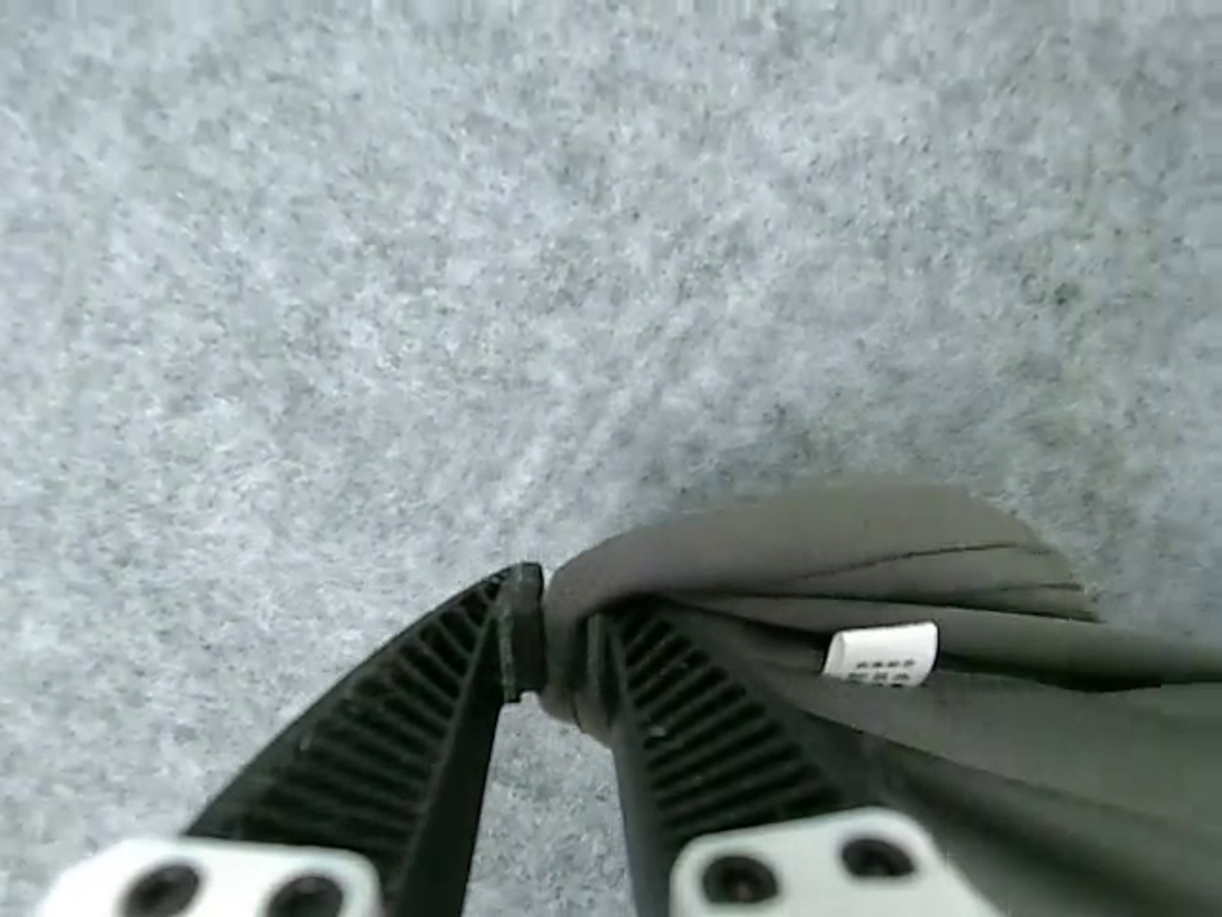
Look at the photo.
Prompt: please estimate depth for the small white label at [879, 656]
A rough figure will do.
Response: approximately 6 inches

